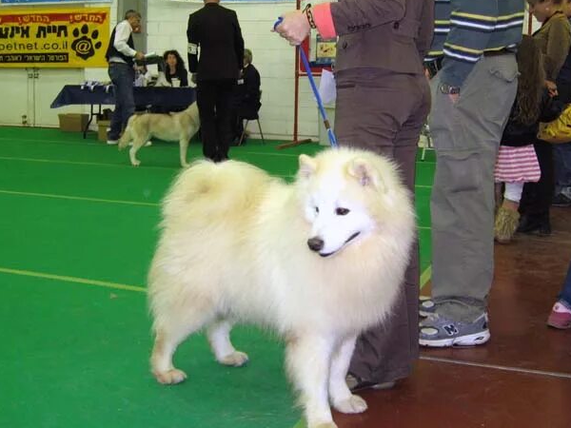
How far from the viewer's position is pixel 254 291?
2327 millimetres

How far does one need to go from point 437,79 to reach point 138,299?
5.97 ft

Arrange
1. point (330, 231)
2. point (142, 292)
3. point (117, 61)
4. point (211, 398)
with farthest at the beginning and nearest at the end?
1. point (117, 61)
2. point (142, 292)
3. point (211, 398)
4. point (330, 231)

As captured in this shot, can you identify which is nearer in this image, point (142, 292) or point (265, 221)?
point (265, 221)

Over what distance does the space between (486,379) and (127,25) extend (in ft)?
28.6

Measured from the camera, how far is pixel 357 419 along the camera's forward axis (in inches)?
92.1

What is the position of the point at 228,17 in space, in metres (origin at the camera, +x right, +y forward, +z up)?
(-0.64, 7.68, 2.21)

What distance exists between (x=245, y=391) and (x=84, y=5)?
1217 centimetres

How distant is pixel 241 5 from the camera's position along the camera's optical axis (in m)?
12.0

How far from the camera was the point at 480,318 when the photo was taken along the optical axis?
9.91 ft

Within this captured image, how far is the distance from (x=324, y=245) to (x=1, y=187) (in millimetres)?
5451

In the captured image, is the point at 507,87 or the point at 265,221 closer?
the point at 265,221

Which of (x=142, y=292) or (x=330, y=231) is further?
(x=142, y=292)

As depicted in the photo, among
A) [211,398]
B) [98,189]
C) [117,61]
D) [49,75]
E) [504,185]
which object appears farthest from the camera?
[49,75]

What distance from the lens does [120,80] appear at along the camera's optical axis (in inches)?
402

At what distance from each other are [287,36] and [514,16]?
1099 millimetres

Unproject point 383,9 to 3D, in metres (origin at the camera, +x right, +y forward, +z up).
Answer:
(0.31, 2.14, 0.65)

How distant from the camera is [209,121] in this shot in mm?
7724

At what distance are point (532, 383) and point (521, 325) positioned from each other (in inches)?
27.0

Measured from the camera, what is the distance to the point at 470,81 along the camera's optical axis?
280 centimetres

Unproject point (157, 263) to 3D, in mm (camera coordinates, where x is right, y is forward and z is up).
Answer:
(-474, 2576, -185)

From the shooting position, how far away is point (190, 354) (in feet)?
9.55

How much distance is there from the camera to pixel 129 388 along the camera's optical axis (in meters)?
2.52
